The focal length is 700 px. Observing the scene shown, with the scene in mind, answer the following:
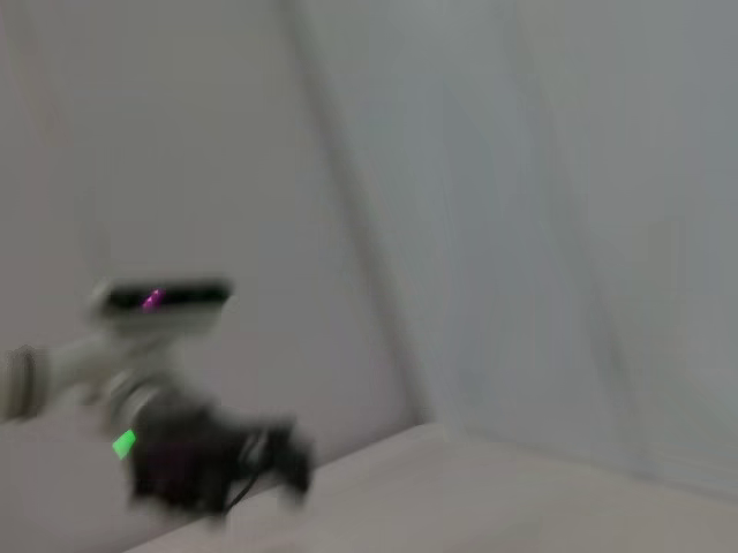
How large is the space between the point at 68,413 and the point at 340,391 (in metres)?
0.363

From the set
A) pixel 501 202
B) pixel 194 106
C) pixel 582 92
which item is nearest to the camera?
pixel 582 92

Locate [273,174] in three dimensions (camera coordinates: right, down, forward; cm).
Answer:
(-14.5, -14.6, 98.1)

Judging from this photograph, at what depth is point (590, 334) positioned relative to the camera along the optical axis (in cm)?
66.7

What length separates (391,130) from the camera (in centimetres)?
85.8

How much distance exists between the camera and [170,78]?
2.988ft

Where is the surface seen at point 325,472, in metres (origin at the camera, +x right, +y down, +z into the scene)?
(-0.064, 0.244, 0.878)

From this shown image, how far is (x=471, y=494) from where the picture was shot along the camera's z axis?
28.44 inches

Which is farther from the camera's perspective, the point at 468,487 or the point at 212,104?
the point at 212,104

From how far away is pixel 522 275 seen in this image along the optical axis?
2.385 feet

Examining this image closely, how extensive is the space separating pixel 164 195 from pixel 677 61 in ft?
2.069

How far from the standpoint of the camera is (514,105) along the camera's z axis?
26.21 inches

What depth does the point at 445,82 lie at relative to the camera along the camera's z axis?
0.743 meters

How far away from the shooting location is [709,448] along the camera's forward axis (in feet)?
1.933

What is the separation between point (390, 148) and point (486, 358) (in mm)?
286

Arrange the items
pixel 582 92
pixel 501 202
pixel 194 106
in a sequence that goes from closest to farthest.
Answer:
pixel 582 92
pixel 501 202
pixel 194 106

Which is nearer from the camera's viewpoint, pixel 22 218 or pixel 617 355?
pixel 617 355

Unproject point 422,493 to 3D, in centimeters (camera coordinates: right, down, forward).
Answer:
(4.9, 23.1, 75.2)

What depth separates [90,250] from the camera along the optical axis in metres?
0.858

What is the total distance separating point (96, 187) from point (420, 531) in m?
0.557

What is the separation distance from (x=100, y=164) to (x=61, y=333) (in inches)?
8.32

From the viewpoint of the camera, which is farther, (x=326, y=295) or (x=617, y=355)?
(x=326, y=295)

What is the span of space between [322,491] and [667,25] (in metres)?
0.601
